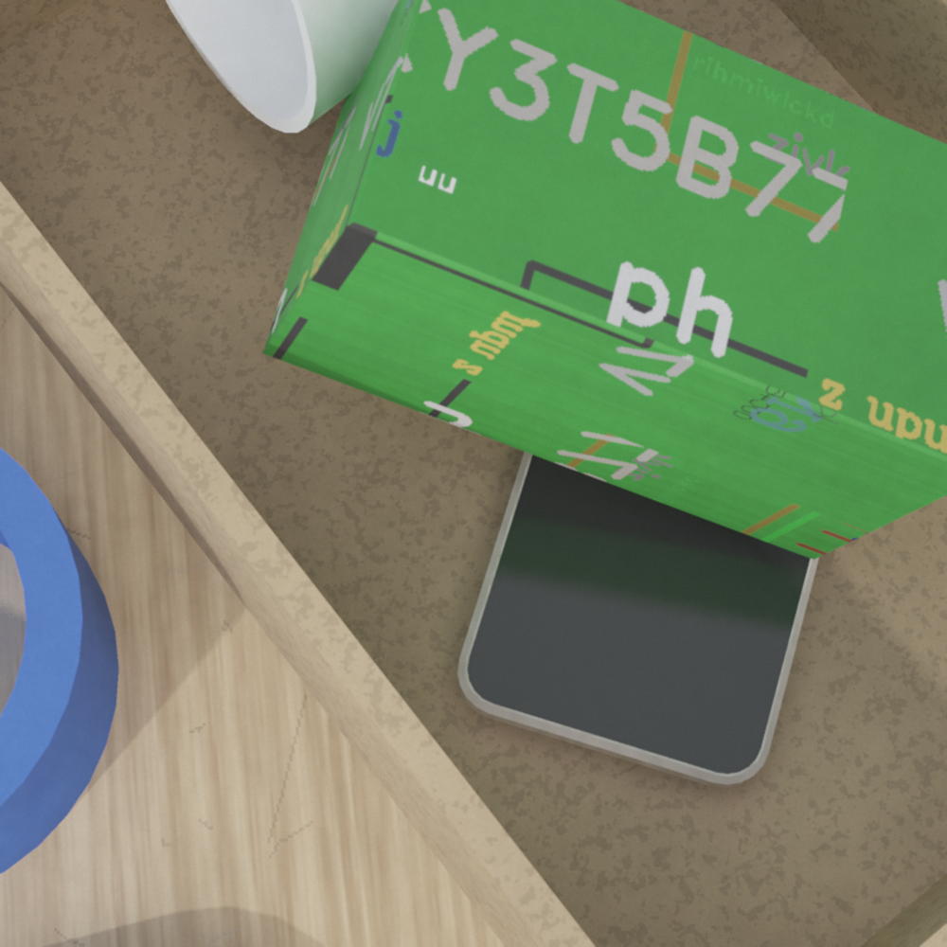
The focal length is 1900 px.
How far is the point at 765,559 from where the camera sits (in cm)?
41.8

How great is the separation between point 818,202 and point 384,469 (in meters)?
0.123

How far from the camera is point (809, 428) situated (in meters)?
0.354

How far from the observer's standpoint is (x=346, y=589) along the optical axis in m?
0.422

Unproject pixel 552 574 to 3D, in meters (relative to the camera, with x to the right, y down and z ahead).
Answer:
(0.017, 0.022, 0.415)

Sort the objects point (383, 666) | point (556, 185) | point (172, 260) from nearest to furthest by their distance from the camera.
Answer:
point (556, 185) → point (383, 666) → point (172, 260)

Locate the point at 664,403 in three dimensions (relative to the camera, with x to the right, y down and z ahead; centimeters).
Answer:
(3.6, -1.3, 35.9)

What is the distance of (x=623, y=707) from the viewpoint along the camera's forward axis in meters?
0.407

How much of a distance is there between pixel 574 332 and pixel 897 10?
13.9 centimetres

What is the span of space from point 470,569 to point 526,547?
0.049 feet

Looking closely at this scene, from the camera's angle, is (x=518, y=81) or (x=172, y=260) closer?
(x=518, y=81)

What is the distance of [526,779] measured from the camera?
1.345 feet

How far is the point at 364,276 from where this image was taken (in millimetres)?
342

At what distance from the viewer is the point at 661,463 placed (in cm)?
38.6

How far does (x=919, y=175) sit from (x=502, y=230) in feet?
0.292

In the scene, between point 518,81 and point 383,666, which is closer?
point 518,81

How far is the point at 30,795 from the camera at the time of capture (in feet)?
1.222

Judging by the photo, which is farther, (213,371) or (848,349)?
(213,371)

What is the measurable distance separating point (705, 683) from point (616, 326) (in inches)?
4.12

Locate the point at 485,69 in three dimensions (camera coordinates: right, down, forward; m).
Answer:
(0.002, -0.073, 0.342)

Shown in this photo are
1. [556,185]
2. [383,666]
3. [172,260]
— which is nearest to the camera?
[556,185]

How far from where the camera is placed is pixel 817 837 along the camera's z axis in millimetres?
408

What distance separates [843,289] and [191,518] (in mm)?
142
